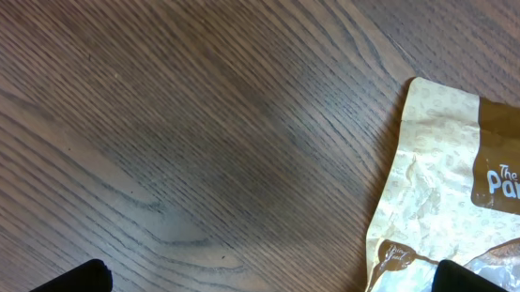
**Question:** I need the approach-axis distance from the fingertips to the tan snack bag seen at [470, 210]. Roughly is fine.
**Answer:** 10 cm ahead.

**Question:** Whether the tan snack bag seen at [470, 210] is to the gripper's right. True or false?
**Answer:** true

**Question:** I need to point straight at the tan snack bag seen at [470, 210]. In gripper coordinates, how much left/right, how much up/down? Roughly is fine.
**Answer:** It's 13 cm to the right and 4 cm down in the gripper's frame.

